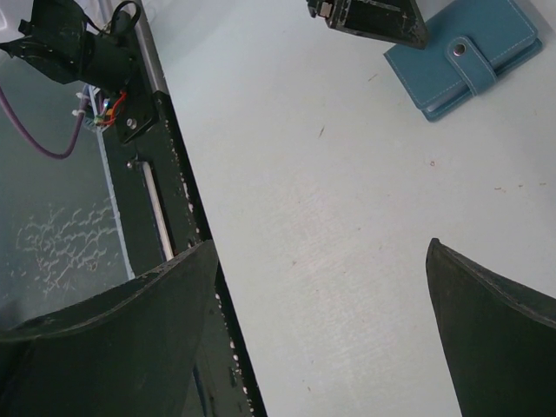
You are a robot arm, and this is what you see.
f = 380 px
Q1. I need to line up with the card holder at (485, 41). How far sideways? Report lengths in centimeters. No need to be exact. Don't use digits.
A1. thirteen centimetres to the right

Q2. How far is the card holder at (485, 41) in front of your fingers, counting only the direction they point? Report lengths in centimeters. No need to be exact. Don't use digits.
A2. twenty-one centimetres

